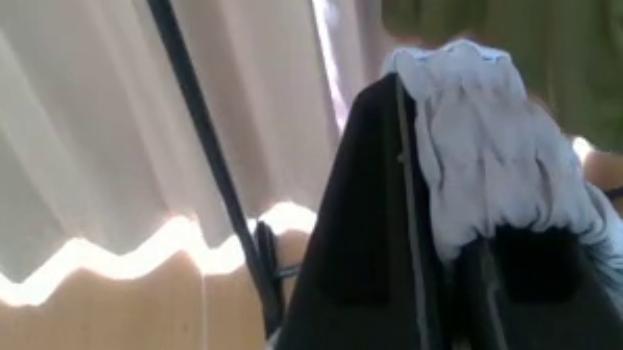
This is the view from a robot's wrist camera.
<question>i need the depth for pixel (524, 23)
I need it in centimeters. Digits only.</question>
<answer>76.9</answer>
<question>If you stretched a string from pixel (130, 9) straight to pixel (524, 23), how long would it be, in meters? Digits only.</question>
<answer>0.491</answer>
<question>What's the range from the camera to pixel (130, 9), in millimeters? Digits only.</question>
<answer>881</answer>
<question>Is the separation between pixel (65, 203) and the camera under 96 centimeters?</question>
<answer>no</answer>
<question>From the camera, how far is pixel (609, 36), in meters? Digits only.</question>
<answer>0.676</answer>
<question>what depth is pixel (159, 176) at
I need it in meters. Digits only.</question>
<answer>1.198</answer>
